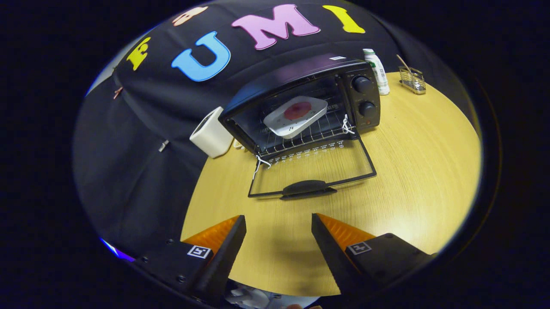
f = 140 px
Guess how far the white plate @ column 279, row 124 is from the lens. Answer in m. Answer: 0.336
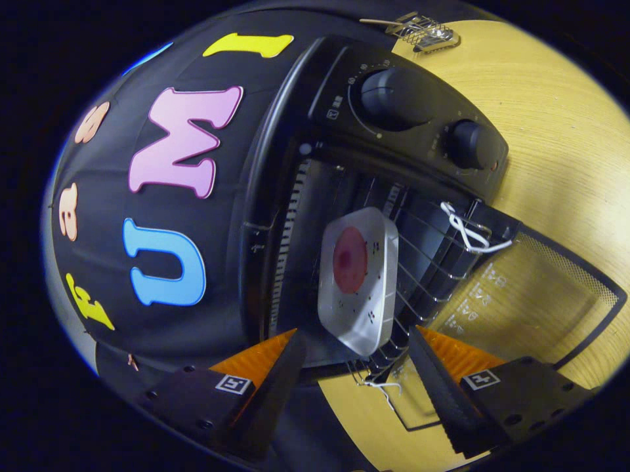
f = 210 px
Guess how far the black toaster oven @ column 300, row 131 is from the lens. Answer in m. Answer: 0.077
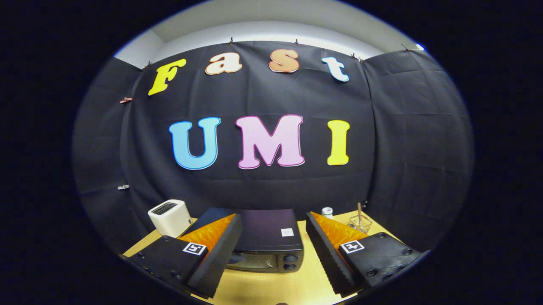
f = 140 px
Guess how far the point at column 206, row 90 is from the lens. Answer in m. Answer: 0.694
